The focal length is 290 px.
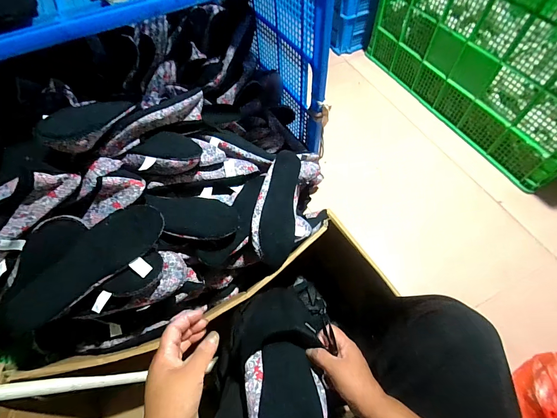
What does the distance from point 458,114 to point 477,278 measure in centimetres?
73.0

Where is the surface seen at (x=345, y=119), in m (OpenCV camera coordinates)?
(0.380, -0.508, 1.617)

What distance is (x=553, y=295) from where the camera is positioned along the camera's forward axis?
0.984 metres

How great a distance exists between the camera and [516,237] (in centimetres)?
104.5

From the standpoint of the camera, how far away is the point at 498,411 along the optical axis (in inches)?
15.32

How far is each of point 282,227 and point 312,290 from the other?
0.276 meters

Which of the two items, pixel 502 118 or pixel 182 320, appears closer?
pixel 182 320

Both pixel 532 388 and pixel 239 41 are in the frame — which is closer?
pixel 532 388

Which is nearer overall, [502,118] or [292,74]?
[292,74]

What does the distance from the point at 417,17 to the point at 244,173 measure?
1.163 metres

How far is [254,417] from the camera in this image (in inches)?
14.46

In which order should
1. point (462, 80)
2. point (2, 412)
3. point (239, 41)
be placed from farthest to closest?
point (462, 80)
point (239, 41)
point (2, 412)

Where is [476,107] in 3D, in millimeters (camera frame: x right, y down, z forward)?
(795, -409, 1147)

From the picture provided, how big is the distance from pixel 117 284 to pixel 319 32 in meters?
0.706

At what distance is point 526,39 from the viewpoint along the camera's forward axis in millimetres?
1501

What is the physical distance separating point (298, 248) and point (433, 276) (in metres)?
1.202

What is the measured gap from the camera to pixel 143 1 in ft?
1.619

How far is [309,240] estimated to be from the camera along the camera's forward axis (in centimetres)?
64.1

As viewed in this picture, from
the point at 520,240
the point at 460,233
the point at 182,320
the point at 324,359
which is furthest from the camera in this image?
the point at 460,233

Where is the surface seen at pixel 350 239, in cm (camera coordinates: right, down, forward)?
(15.9, 6.8, 63.5)

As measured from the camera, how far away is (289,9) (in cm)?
78.4

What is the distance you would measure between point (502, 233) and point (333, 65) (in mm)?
1127

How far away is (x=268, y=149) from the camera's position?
1004 mm
